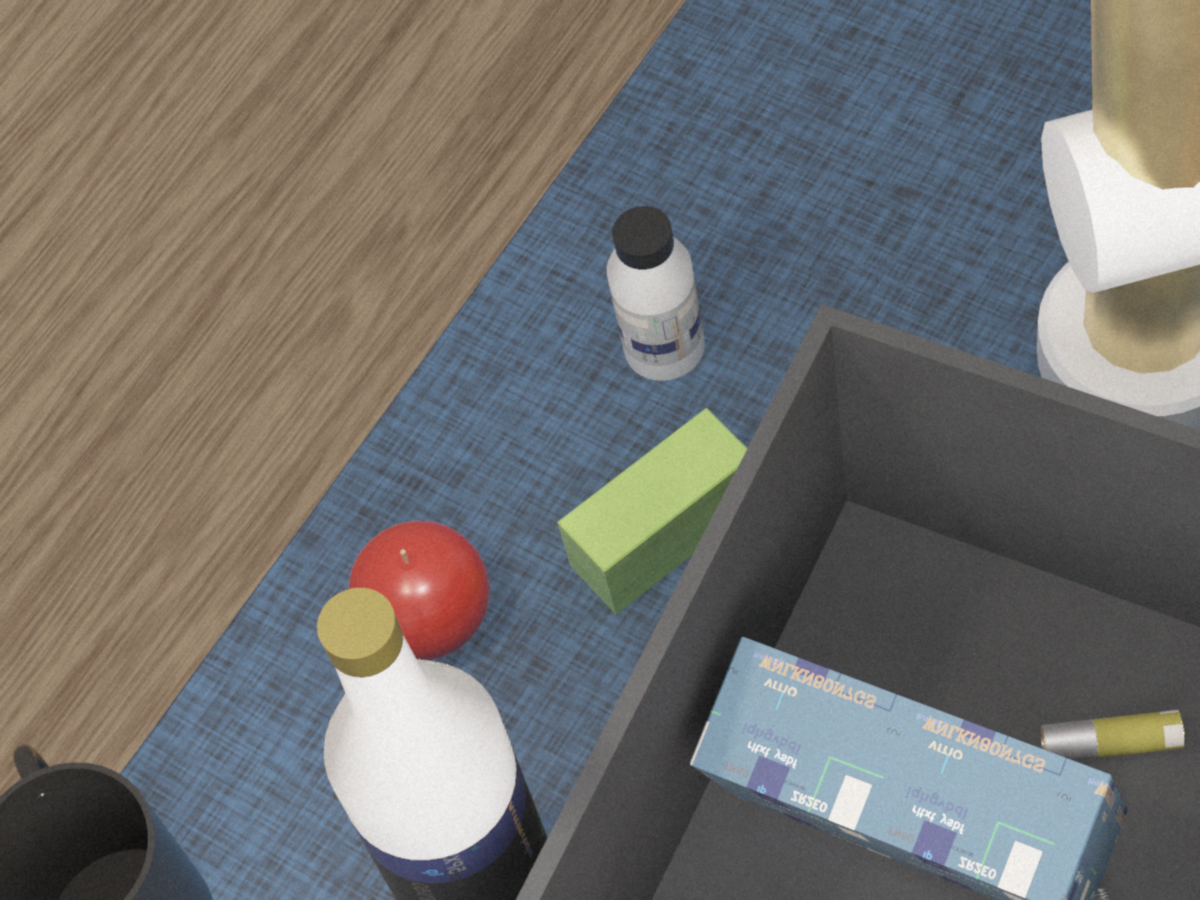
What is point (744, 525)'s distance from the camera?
45.06 inches

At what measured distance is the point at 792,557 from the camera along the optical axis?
1.25 meters

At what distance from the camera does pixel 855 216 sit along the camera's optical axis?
4.593ft

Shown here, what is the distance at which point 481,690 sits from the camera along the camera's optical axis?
1074mm

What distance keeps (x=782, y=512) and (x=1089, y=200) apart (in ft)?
0.66

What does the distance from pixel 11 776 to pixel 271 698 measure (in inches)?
41.93

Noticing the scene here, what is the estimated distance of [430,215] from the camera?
8.324ft

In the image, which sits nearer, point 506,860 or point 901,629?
point 506,860

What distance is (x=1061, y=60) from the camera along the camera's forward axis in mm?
1435

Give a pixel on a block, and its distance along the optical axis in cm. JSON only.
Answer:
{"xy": [652, 512], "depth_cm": 126.8}

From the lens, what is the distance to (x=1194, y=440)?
3.655 feet

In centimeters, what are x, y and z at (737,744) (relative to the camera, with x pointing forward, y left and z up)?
(113.2, -6.1, -13.0)

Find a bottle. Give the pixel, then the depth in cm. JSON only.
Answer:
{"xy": [654, 296], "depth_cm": 129.6}

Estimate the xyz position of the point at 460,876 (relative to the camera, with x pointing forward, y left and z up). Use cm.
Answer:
(110.5, 6.0, -18.4)

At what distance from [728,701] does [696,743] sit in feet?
0.21

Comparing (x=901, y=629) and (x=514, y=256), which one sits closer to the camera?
(x=901, y=629)

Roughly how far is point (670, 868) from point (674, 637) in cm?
17.1

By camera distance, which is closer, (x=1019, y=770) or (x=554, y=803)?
(x=1019, y=770)

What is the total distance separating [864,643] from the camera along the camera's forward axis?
1.27 meters
